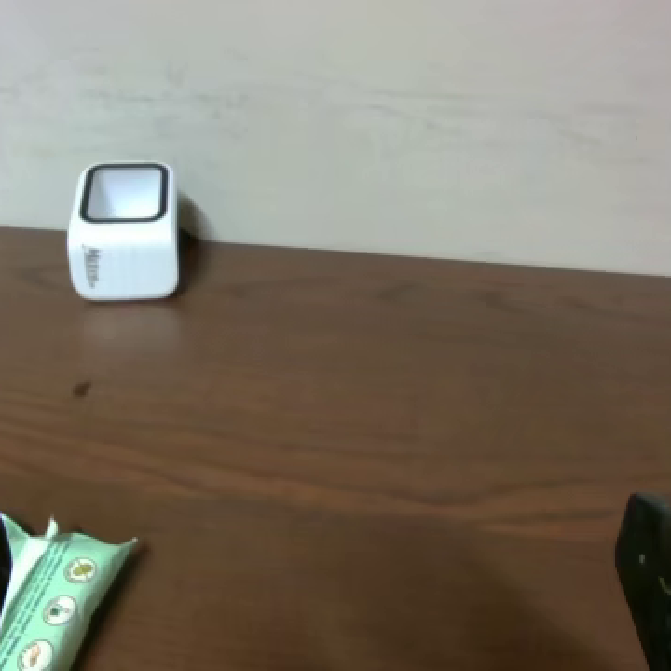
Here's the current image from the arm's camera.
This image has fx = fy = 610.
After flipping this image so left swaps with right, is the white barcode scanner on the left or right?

right

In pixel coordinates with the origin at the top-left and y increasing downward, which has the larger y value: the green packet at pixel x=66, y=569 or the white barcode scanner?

the green packet

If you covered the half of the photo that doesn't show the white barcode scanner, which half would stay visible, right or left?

left

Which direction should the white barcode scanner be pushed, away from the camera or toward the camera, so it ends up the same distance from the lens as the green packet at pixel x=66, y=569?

toward the camera

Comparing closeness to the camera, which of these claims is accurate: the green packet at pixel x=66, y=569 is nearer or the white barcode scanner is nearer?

the green packet is nearer

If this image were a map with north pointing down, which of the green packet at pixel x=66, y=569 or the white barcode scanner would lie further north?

the green packet

